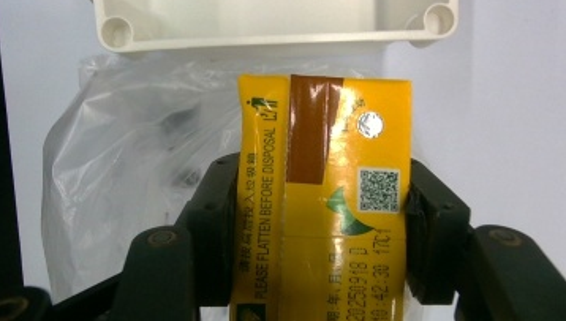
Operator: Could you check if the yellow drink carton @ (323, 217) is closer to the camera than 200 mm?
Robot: Yes
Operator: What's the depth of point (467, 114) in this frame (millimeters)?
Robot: Roughly 264 mm
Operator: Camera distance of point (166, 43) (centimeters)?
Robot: Roughly 18.1 cm
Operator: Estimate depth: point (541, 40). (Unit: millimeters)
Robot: Roughly 259 mm
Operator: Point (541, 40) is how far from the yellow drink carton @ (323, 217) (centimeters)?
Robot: Roughly 28.0 cm
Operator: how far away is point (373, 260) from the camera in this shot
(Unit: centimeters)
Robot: Roughly 8.1 cm
